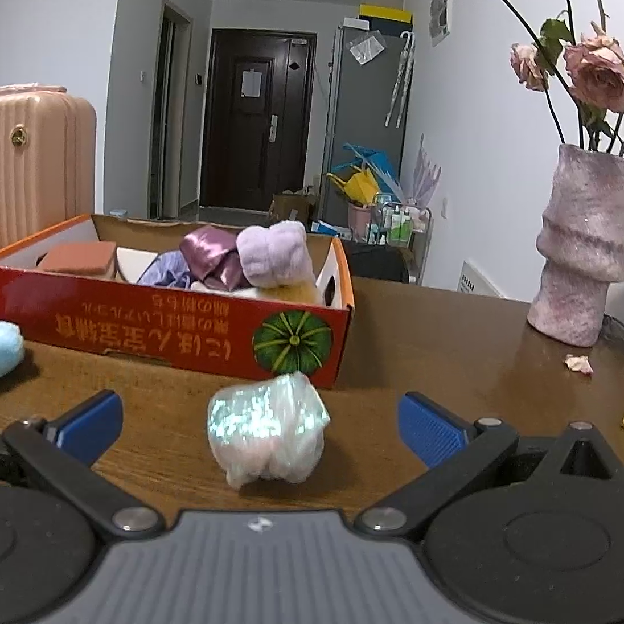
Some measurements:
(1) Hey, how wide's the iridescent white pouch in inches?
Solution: Approximately 2.5in.
